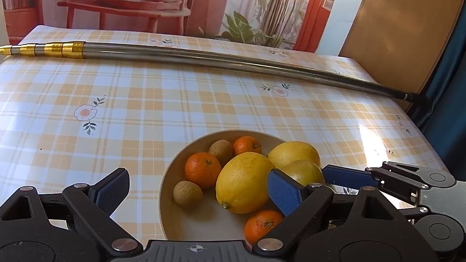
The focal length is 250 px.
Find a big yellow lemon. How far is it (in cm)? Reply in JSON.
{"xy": [243, 179], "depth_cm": 20.6}
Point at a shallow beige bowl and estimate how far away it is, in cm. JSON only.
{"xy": [208, 221], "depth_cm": 22.1}
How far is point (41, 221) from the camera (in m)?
0.063
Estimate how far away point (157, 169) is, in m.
0.263
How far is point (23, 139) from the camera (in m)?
0.250
